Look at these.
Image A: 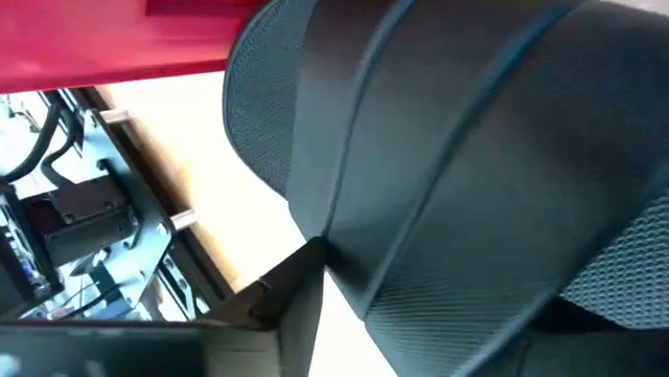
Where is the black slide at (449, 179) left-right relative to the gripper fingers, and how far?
1.2 cm right
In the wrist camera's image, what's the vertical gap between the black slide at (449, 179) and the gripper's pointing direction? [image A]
3.5 cm up
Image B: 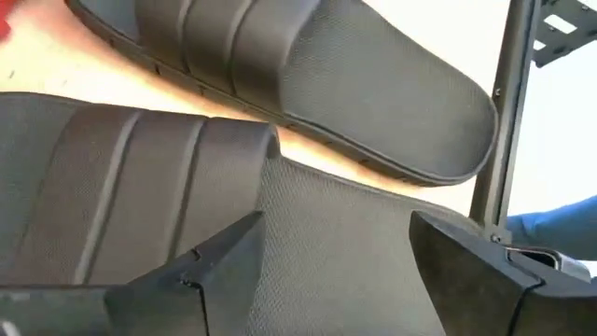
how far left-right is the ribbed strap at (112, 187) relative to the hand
10.2 cm left
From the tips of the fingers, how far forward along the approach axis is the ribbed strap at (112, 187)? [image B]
about 3.7 cm
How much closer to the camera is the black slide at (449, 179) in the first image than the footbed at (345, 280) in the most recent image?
11.2 cm
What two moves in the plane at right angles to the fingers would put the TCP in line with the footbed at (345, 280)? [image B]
1.6 cm right, 6.6 cm down
